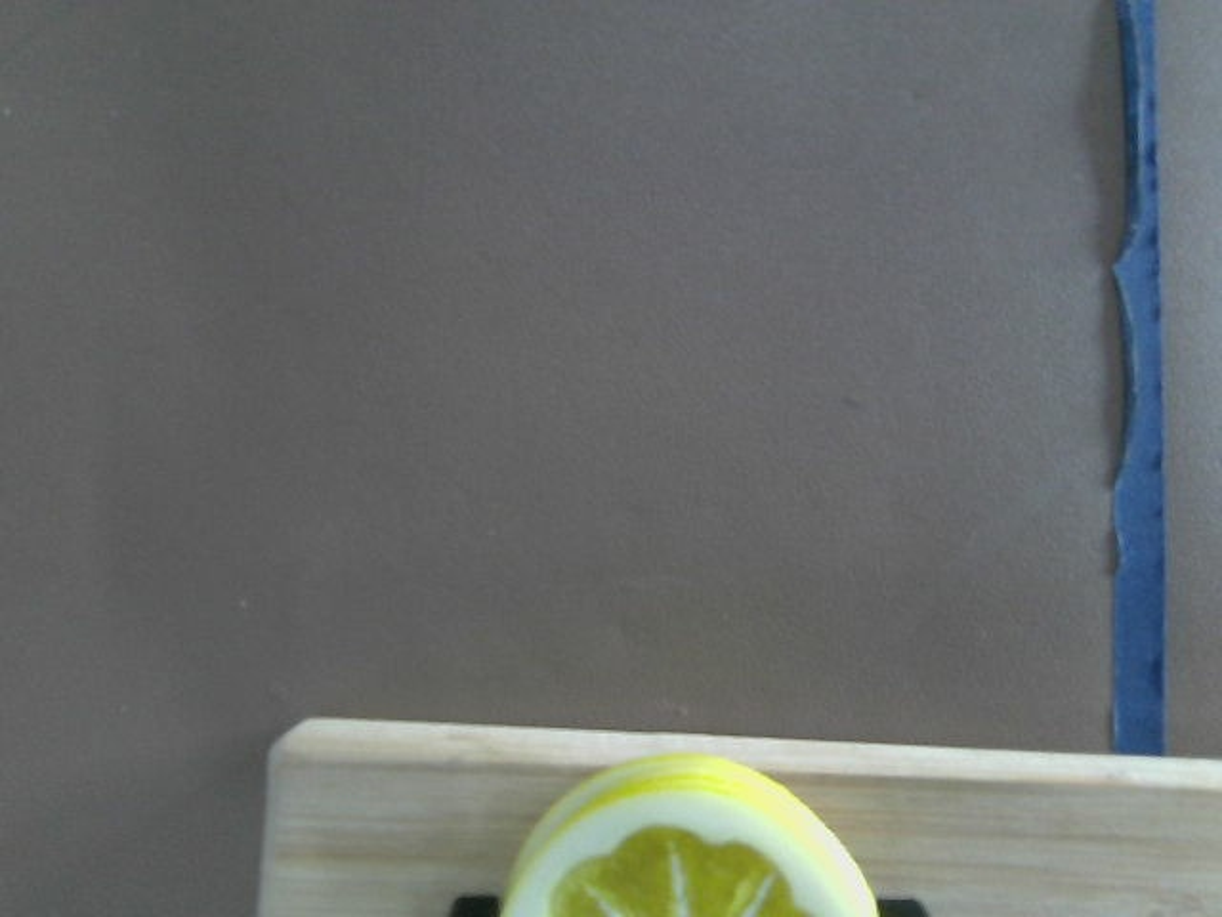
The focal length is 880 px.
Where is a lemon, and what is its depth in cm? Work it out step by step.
Pixel: (673, 835)
Edges: (529, 835), (833, 835)
Size in pixels = 833 - 529 = 304 px
Actual size ≈ 4.5 cm
Distance from the camera = focal length · actual size / size in pixels = 880 · 4.5 / 304 = 13.0 cm
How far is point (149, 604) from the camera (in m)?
0.167
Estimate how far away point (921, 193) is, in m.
0.174
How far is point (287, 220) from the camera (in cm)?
17.2
